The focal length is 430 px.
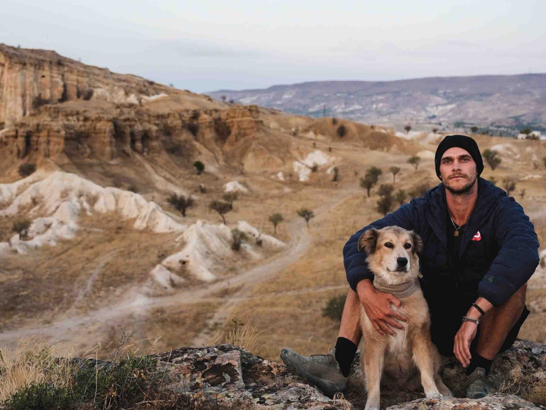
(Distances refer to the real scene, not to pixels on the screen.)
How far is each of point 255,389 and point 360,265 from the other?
1775mm

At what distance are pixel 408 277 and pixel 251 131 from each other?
64.9 metres

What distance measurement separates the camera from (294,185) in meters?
59.0

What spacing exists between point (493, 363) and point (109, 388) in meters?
4.47

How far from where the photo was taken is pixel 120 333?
21.5m

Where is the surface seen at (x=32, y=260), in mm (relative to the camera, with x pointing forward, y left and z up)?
(28004, 15943, -3711)

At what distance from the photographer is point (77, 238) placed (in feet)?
106

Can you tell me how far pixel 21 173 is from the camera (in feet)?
145

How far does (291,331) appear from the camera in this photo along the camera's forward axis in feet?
68.0

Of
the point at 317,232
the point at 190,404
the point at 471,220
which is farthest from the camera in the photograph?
the point at 317,232

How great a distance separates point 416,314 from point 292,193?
51.1m

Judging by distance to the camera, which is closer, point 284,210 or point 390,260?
point 390,260

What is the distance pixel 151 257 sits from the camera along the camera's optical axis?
96.6ft

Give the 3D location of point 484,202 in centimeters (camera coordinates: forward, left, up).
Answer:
(516, -250, 3)

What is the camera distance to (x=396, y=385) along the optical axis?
5.02 m

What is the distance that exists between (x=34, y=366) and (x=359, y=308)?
3.90 meters

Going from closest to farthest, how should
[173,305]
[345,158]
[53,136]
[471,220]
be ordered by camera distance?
1. [471,220]
2. [173,305]
3. [53,136]
4. [345,158]

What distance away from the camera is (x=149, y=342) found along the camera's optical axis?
18261 mm

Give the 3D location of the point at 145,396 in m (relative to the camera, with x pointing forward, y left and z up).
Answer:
(3.93, 1.18, -1.77)

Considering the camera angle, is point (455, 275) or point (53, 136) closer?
point (455, 275)

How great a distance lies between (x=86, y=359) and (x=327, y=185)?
55.2m

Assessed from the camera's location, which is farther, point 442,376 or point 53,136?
point 53,136

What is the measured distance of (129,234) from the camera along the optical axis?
34.1 metres
